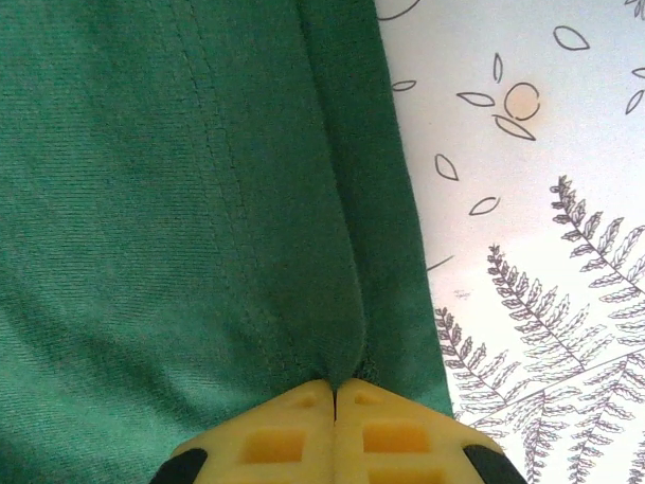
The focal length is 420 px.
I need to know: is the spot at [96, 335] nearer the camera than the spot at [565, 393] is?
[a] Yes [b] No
a
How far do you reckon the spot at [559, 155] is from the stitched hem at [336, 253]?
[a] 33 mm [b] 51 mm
b
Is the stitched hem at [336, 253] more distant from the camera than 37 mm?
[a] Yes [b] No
a
